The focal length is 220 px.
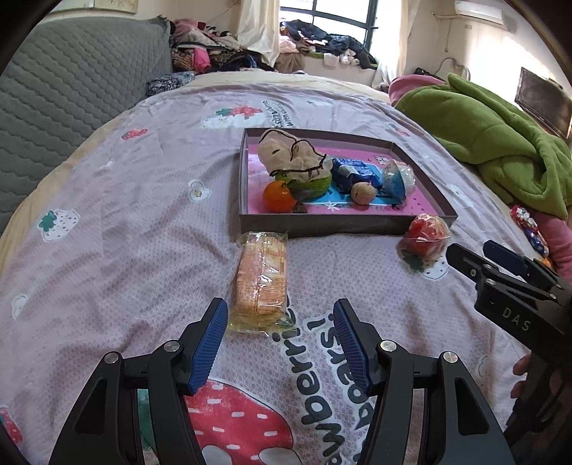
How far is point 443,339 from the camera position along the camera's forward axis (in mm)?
150

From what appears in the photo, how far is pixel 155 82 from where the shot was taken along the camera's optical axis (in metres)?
0.79

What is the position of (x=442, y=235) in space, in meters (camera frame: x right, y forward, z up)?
(0.163, 0.182, 0.010)

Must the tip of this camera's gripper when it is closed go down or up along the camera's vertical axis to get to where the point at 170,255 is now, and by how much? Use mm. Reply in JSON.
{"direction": "up", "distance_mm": 25}

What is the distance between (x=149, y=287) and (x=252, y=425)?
0.14m

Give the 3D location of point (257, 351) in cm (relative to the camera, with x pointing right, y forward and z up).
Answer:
(-1.9, 15.2, -8.0)

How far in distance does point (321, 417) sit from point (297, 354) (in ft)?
0.17

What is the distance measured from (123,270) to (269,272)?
0.461ft

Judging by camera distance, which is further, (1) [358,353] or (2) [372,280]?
(2) [372,280]

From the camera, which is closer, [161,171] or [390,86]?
[161,171]

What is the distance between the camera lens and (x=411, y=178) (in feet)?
0.85

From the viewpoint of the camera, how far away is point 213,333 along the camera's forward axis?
0.307 ft

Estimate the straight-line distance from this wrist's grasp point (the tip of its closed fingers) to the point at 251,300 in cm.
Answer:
3.5

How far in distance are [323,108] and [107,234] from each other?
23.85 inches

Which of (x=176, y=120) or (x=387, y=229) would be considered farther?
(x=176, y=120)

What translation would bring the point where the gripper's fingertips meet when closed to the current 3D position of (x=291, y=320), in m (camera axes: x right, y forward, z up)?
(0.007, 0.041, -0.026)

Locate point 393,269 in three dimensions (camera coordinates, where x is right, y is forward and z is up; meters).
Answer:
(0.113, 0.205, -0.025)

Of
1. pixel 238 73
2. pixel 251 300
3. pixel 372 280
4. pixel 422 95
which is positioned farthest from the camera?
pixel 238 73

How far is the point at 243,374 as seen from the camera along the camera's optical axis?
137mm

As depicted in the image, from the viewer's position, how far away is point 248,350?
0.497 ft

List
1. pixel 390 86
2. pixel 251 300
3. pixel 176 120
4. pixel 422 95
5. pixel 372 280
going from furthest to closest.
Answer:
pixel 390 86, pixel 422 95, pixel 176 120, pixel 372 280, pixel 251 300

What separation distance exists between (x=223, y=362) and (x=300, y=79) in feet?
4.60

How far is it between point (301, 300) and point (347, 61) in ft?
9.71

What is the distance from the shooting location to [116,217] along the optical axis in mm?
215

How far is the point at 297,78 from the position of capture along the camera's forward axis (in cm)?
102.9

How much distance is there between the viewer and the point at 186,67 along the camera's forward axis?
3.536ft

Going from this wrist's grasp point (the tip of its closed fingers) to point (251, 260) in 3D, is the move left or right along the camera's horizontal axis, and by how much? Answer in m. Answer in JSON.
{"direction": "left", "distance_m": 0.025}
